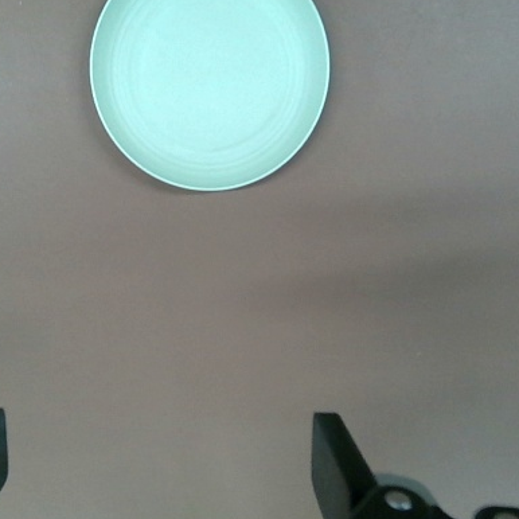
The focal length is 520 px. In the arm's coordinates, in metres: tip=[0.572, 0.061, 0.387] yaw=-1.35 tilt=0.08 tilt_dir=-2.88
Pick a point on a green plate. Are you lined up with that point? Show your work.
Green plate: at (211, 50)
Spot straight below the gripper: (182, 220)
Offset right in the picture ~ 0.031 m
Offset up in the picture ~ 0.168 m
Picture right, in the arm's axes = (cos(yaw), sin(yaw)) = (cos(-1.35), sin(-1.35)) = (0.219, -0.976)
Picture up, in the arm's axes = (-sin(yaw), cos(yaw)) = (0.976, 0.219)
Move = offset right * picture right + offset up * picture up = 0.031 * (0.219, -0.976) + 0.168 * (0.976, 0.219) = (0.171, 0.007) m
New position = tip + move = (0.572, 0.061) + (0.171, 0.007) = (0.743, 0.068) m
Length of the move = sqrt(0.171**2 + 0.007**2) = 0.171 m
Lined up (within 0.02 m)? 0.171 >= 0.02, so no
